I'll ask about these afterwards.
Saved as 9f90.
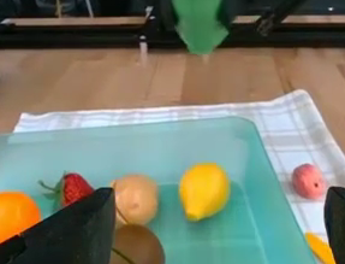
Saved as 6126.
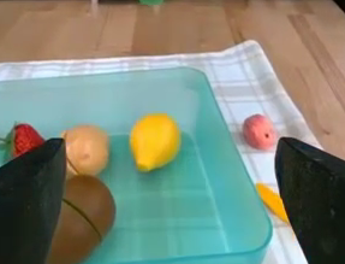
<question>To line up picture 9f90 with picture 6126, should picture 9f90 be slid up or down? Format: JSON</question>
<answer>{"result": "up"}</answer>
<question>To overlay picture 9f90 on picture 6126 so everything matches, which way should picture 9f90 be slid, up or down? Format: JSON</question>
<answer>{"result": "up"}</answer>
